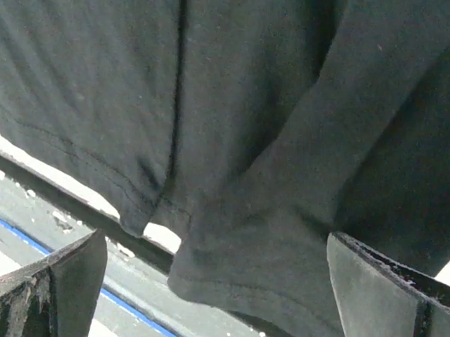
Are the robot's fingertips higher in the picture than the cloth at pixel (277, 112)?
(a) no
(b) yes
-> (a) no
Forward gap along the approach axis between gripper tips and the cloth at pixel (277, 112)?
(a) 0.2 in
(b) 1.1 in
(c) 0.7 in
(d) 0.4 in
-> (b) 1.1 in
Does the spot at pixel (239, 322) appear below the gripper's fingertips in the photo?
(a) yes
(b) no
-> (a) yes
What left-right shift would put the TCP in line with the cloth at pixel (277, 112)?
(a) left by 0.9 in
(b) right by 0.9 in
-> (b) right by 0.9 in
